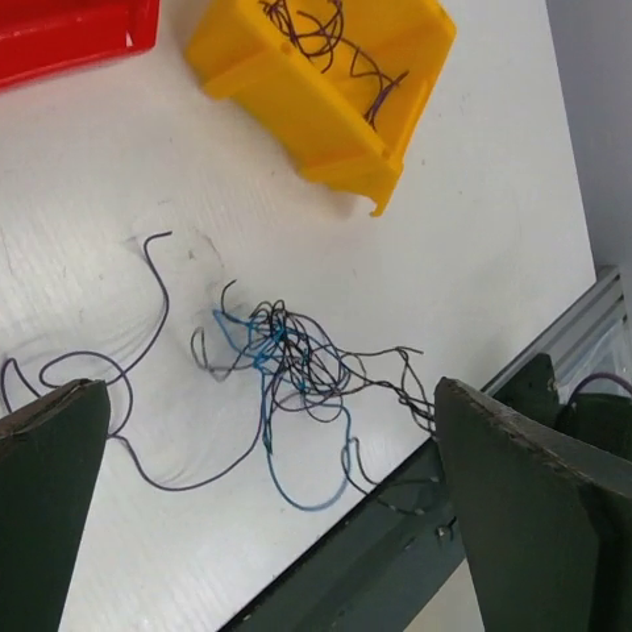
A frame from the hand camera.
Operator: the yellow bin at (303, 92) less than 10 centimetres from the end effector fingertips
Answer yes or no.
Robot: no
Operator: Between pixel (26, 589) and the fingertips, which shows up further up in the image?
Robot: the fingertips
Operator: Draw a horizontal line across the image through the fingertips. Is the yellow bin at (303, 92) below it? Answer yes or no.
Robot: no
